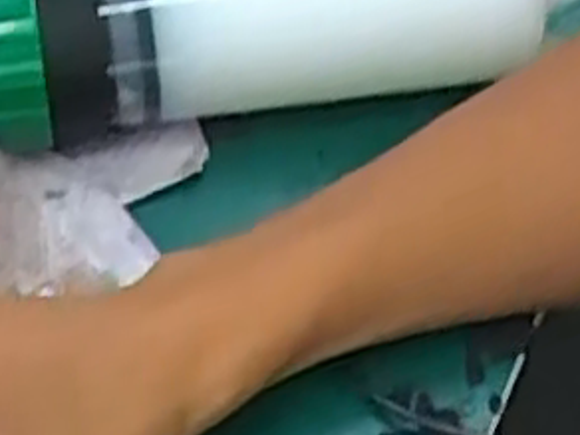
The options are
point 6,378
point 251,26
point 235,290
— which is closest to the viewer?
point 6,378

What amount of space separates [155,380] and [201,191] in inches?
4.55

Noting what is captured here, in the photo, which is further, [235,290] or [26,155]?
[26,155]

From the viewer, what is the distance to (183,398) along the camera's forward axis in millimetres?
357

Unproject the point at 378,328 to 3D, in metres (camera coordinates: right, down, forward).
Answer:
(0.025, 0.032, 0.392)

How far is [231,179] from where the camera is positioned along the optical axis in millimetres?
456

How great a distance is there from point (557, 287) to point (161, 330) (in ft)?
0.417

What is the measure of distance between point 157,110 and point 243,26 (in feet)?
0.137

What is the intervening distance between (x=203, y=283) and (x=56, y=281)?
2.90 inches

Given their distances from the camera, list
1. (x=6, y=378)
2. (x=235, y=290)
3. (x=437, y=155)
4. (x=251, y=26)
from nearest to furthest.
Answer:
1. (x=6, y=378)
2. (x=235, y=290)
3. (x=437, y=155)
4. (x=251, y=26)

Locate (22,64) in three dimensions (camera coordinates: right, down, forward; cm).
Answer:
(-8.5, -4.9, 42.3)

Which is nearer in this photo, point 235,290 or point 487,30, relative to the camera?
point 235,290

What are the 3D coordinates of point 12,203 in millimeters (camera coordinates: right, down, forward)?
(-93, -5, 446)

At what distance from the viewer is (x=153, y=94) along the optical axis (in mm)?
442

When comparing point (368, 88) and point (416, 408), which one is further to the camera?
point (368, 88)

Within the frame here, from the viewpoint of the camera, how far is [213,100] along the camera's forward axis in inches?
18.05

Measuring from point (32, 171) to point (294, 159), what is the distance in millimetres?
90

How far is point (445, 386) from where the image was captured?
1.351ft

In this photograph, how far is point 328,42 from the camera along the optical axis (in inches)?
18.48

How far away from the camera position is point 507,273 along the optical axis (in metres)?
0.406

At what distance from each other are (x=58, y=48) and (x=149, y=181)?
55 millimetres

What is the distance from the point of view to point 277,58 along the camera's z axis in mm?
465

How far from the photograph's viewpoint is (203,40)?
1.484 ft
